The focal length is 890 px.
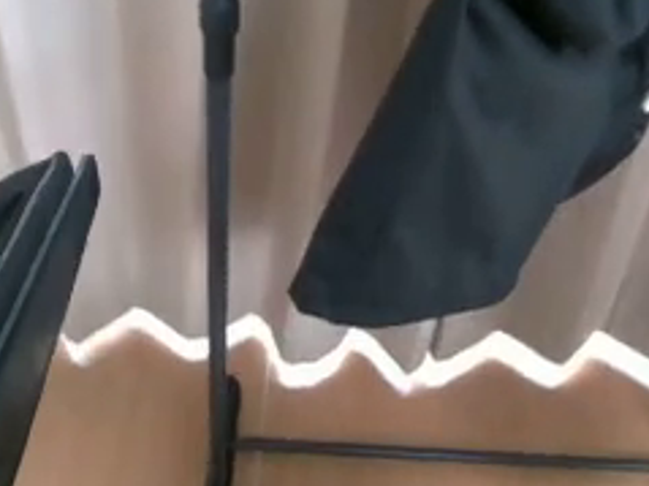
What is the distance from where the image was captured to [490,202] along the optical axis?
71.6cm

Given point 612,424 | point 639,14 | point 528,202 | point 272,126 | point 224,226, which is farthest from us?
point 612,424

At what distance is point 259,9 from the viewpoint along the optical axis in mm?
1073

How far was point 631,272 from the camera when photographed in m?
1.437

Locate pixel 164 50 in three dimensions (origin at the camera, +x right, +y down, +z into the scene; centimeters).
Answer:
(-20.3, -24.6, 113.0)

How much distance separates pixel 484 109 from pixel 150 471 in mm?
929

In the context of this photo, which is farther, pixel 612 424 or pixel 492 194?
pixel 612 424

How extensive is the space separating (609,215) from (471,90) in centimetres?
72.3

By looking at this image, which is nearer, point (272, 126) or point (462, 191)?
point (462, 191)

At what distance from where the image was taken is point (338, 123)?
1.183m

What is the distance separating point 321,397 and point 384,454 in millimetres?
149

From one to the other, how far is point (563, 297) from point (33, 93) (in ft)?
2.781

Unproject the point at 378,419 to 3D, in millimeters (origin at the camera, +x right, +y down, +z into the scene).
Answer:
(89, 287, 1460)

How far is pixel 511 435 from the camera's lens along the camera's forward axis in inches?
57.05

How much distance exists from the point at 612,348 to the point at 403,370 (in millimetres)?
381

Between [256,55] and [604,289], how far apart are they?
26.89 inches

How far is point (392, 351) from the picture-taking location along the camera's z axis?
4.875 feet

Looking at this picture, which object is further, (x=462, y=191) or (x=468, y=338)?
(x=468, y=338)

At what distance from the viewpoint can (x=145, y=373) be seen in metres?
1.495

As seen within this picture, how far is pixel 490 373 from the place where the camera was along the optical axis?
1.540 m

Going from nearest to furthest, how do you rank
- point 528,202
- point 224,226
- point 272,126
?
point 528,202
point 224,226
point 272,126

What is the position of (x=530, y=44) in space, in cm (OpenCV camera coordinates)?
(14.5, -14.0, 61.8)

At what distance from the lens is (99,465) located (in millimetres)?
1364
